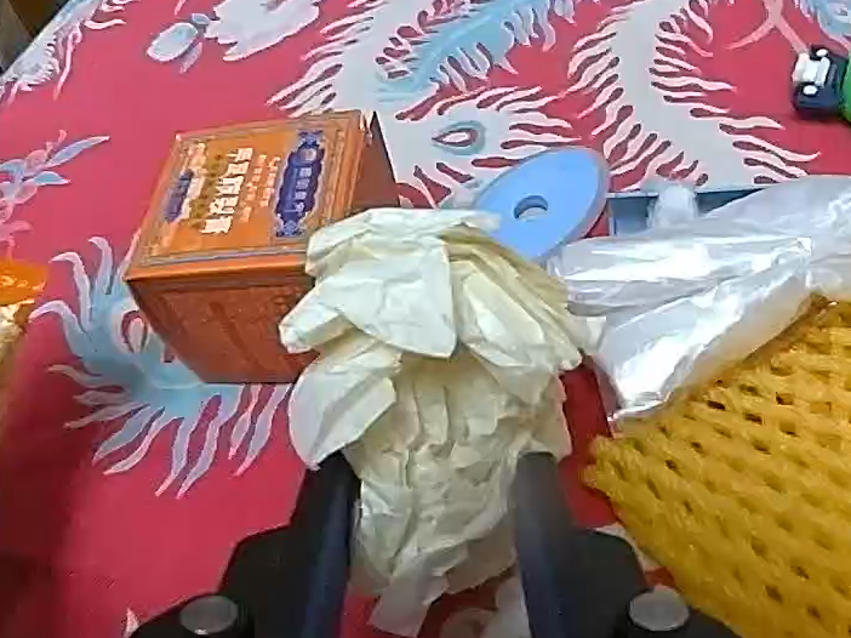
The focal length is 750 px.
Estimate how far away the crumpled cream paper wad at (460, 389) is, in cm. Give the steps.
Physical size: about 5.0 cm
Edge pixels: (304, 461), (585, 333)
Size in the image = sqrt((585 - 304)^2 + (461 - 333)^2) = 309 px
Distance = focal length * physical size / size in the image = 750 * 5.0 / 309 = 12.1 cm
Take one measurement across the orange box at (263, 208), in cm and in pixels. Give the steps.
Physical size: about 6.3 cm
Edge pixels: (180, 359), (314, 117)
Size in the image = sqrt((314 - 180)^2 + (359 - 117)^2) = 277 px
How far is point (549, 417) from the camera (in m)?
0.126
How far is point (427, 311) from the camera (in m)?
0.110
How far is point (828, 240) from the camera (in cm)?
13.2
